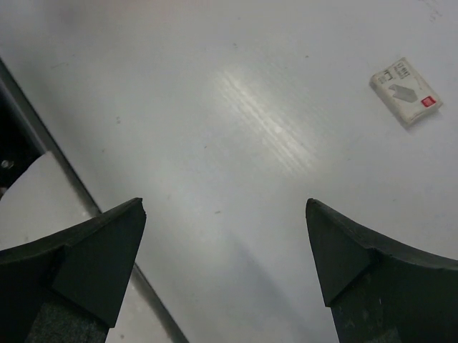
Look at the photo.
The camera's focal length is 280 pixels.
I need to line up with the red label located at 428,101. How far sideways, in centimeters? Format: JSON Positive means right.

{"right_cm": 16.6}

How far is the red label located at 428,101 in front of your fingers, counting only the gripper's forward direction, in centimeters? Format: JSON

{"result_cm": 11.2}

